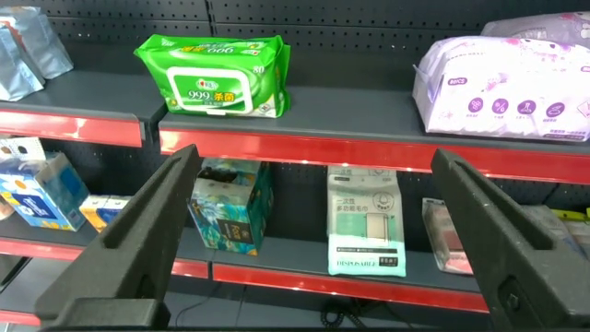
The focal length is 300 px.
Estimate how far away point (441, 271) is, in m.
0.701
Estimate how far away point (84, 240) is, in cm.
74.8
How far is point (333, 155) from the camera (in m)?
0.425
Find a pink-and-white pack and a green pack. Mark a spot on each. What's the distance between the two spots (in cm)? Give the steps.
Pink-and-white pack: at (502, 92), depth: about 37.1 cm
Green pack: at (212, 78), depth: about 40.1 cm
Gap in the image plane: about 36.6 cm
Depth gap = 40.1 - 37.1 = 3.0 cm
Distance = sqrt(gap in the image plane^2 + depth gap^2) = sqrt(36.6^2 + 3.0^2) = 36.7 cm
